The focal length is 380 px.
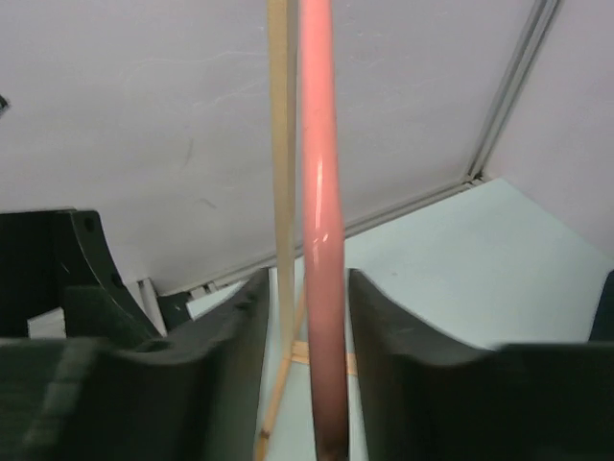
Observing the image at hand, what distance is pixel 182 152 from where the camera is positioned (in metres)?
0.488

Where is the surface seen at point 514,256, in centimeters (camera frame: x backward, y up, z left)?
(-66.8, -4.3, -36.5)

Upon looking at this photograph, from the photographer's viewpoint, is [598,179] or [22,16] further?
[598,179]

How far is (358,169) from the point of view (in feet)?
2.209

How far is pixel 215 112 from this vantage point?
47.2 cm

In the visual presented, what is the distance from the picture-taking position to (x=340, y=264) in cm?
11.1

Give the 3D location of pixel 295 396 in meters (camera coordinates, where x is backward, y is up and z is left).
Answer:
(-0.492, -0.215, 0.022)

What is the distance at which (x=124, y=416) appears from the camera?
4.2 cm

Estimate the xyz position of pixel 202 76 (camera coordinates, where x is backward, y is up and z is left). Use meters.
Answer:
(-0.434, 0.182, 0.126)

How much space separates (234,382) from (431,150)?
0.732m

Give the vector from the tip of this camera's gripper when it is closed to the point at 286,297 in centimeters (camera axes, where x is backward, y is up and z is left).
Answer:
(-25.6, -5.2, 2.6)

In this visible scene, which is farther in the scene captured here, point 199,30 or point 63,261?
point 199,30

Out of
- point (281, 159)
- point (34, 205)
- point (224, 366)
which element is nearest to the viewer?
point (224, 366)

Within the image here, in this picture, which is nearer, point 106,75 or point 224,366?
point 224,366

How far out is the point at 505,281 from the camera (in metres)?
0.631

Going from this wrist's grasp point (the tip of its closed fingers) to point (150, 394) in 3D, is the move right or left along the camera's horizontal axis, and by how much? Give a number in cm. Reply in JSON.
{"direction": "left", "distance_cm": 2.0}

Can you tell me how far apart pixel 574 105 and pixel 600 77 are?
2.15 inches

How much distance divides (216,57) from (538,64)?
1.890 feet

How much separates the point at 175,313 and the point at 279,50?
47.0 centimetres

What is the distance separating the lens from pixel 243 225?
2.072 ft

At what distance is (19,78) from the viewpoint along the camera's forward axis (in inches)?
13.89

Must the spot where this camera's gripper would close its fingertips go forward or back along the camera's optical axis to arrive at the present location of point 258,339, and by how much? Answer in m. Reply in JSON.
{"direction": "back", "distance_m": 0.036}

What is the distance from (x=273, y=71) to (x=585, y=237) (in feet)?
2.353

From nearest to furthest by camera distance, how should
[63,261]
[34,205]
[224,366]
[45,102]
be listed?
[224,366]
[63,261]
[45,102]
[34,205]

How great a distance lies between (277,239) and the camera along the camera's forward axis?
34.1 cm

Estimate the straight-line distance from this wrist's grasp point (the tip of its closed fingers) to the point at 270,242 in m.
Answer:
0.548

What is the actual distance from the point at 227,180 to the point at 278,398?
0.309m
